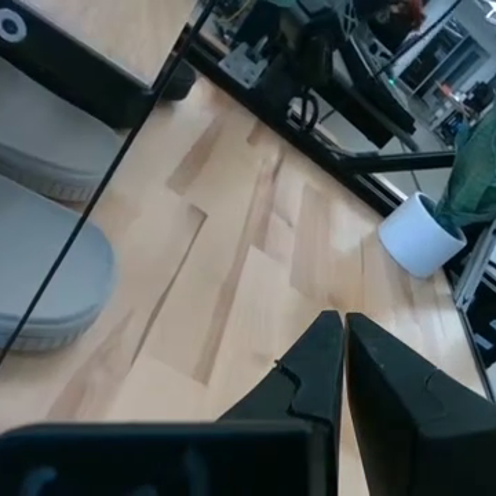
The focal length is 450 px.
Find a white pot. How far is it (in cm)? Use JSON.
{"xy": [423, 245], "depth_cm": 55.9}
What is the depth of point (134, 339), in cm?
24.2
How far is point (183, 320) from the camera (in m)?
0.274
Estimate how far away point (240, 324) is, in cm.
30.6
